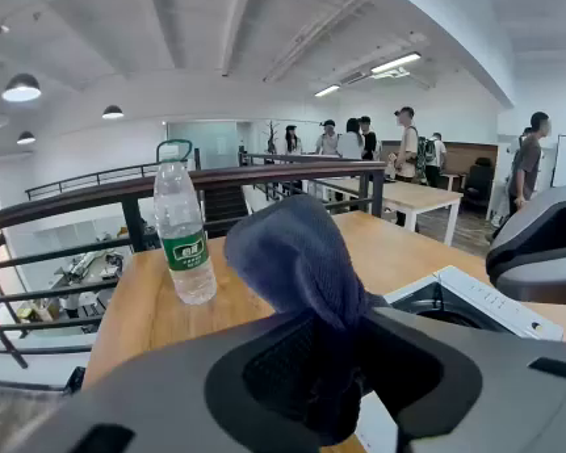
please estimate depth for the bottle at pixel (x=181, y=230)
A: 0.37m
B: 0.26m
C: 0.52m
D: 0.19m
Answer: A
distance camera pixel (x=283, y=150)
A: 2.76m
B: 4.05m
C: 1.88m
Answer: B
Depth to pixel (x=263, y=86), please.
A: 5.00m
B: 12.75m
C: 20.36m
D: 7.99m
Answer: A
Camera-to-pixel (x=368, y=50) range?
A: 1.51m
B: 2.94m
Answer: B
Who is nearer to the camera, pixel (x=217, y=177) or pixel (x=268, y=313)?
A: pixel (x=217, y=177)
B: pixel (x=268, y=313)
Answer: B
